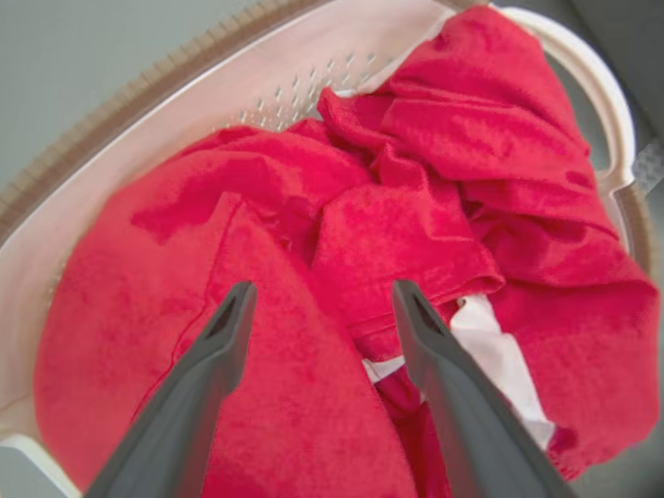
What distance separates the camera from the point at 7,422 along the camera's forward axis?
11.3 centimetres

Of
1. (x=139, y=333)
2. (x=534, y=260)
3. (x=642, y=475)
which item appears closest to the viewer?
(x=139, y=333)

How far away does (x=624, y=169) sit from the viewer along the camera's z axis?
0.166m

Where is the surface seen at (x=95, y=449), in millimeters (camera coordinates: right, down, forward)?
(-90, 76, 117)

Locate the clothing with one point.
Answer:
(358,229)

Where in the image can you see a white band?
[483,346]

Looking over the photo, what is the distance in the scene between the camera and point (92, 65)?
26.8 cm

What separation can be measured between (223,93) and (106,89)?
167 mm

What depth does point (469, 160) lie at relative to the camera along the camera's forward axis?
0.517ft

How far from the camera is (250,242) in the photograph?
0.490ft

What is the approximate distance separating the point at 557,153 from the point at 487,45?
0.192 ft

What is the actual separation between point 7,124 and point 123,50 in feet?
0.359

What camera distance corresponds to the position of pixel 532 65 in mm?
155

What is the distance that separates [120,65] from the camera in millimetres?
272

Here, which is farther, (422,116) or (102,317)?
(422,116)

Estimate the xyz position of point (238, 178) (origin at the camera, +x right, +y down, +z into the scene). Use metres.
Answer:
(-0.045, -0.034, 0.164)

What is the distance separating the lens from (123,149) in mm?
151

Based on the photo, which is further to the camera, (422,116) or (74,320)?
(422,116)

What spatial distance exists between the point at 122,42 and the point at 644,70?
47.8cm
